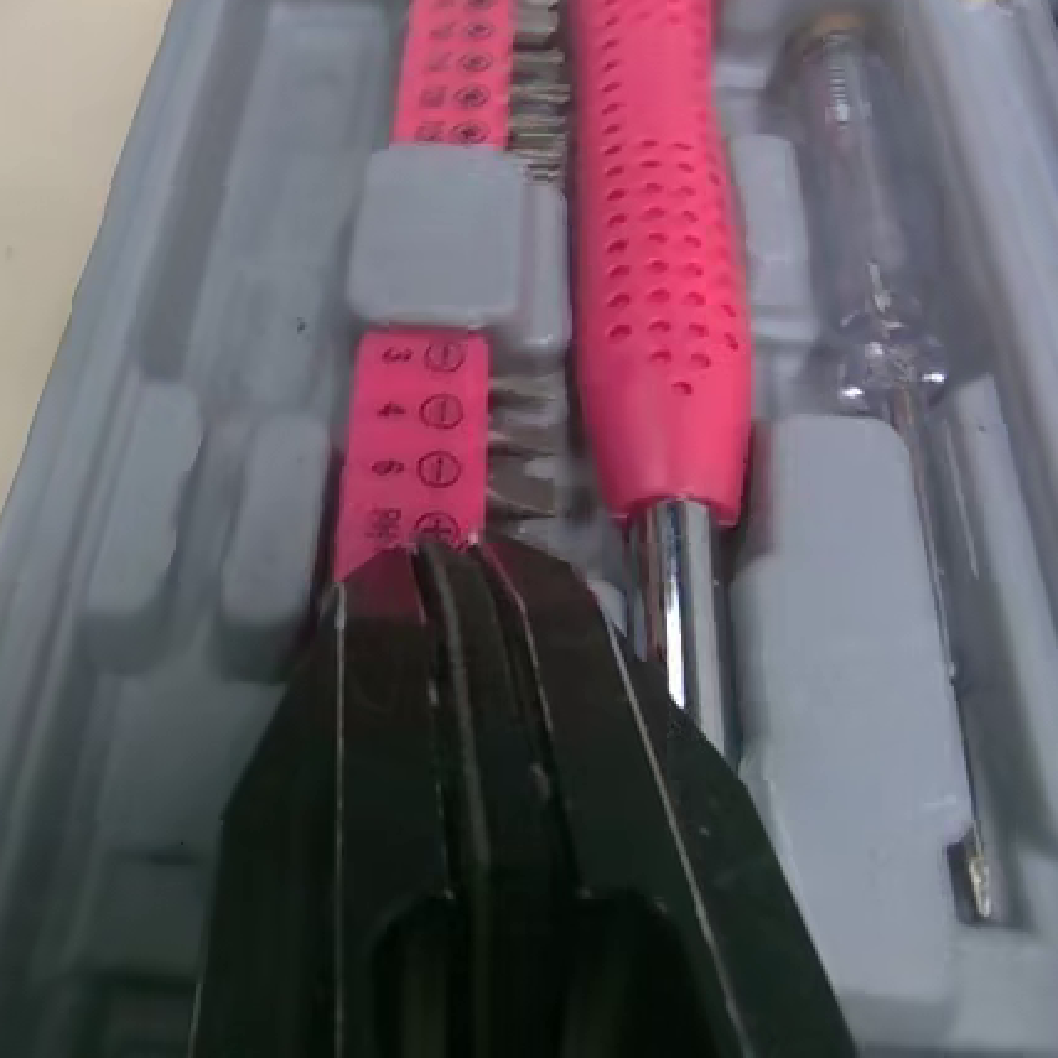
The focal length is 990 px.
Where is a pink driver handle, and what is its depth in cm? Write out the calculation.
Position in the image: (652, 239)
Endpoints: (574, 236), (740, 230)
Apparent size = √((740 - 574)² + (236 - 230)²) = 166 px
True size ≈ 2.2 cm
Depth = focal length · true size / apparent size = 990 · 2.2 / 166 = 13.1 cm
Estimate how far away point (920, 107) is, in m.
0.144
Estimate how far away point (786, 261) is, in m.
0.138
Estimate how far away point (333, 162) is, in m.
0.151
